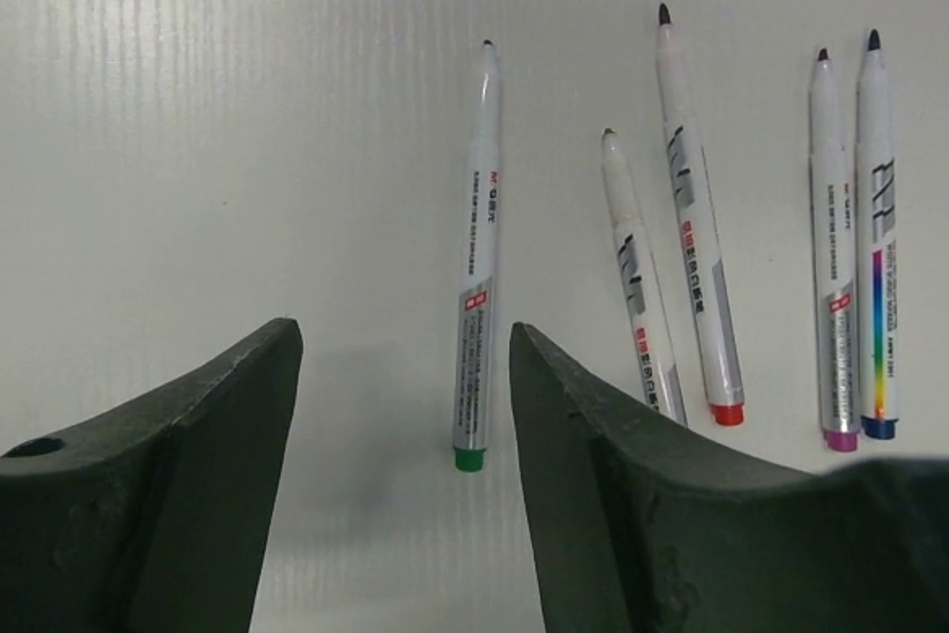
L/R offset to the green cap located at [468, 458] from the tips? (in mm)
right 11 millimetres
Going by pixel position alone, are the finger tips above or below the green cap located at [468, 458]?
above
